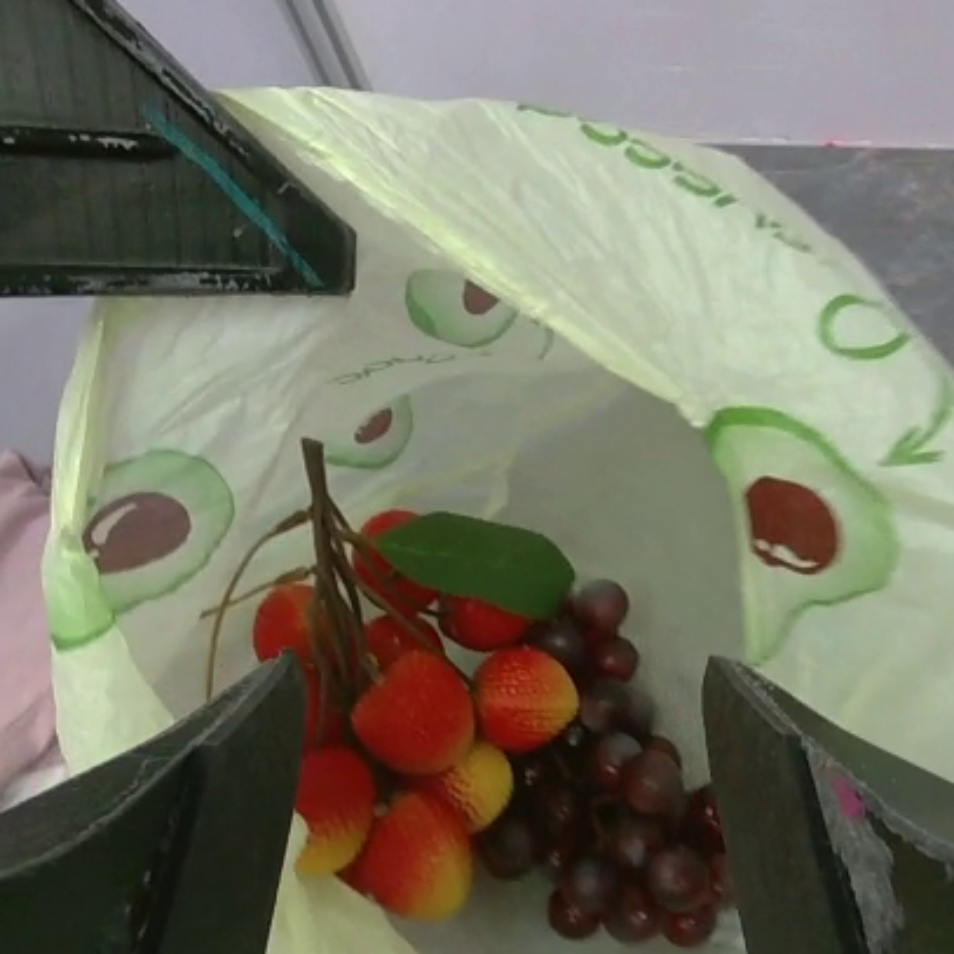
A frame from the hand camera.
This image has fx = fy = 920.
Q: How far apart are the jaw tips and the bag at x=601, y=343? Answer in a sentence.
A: The fingertips are 6.1 cm from the bag.
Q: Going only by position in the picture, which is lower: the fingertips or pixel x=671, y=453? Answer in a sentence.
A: The fingertips are lower in the picture.
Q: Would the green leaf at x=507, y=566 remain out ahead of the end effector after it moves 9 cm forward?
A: Yes.
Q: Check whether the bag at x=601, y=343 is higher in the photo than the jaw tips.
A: Yes.
